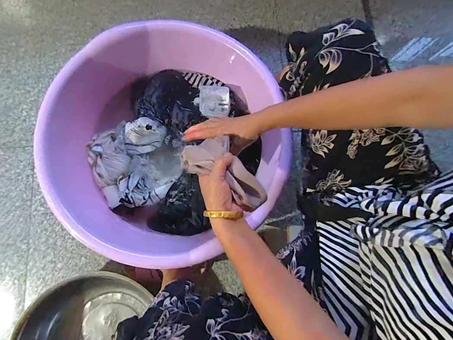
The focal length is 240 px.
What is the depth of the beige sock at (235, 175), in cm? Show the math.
Edge pixels: (203, 140), (252, 211)
Physical size ~ 13.8 cm
Size in the image = sqrt((252 - 203)**2 + (211 - 140)**2) = 86 px
Depth = focal length * physical size / size in the image = 240 * 13.8 / 86 = 38.5 cm
